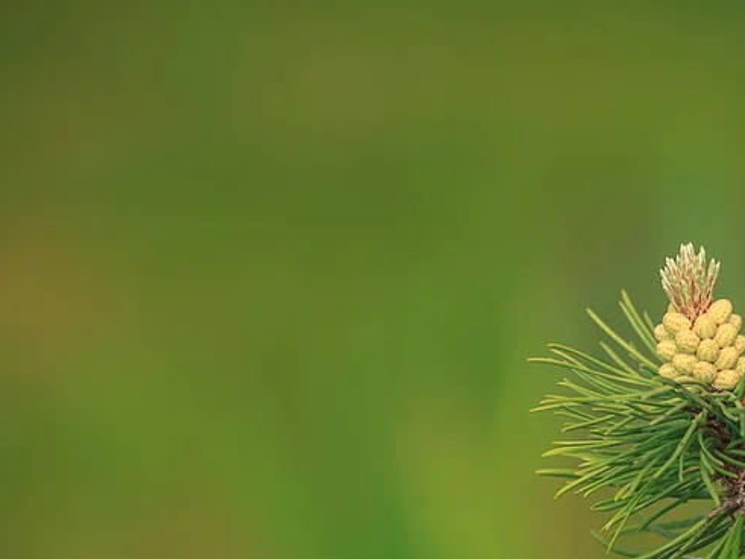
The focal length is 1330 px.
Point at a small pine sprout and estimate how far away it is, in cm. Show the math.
Location: (689, 281)
Endpoints: (689, 243), (691, 319)
Size in the image = sqrt((691 - 689)^2 + (319 - 243)^2) = 76 px
Real size ≈ 1.9 cm
Depth = focal length * real size / size in the image = 1330 * 1.9 / 76 = 33.2 cm
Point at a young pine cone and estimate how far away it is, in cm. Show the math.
Location: (698, 327)
Endpoints: (682, 246), (713, 388)
Size in the image = sqrt((713 - 682)^2 + (388 - 246)^2) = 145 px
Real size ≈ 3.6 cm
Depth = focal length * real size / size in the image = 1330 * 3.6 / 145 = 33.0 cm
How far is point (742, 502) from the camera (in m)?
0.329
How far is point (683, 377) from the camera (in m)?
0.323
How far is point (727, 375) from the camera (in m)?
0.324
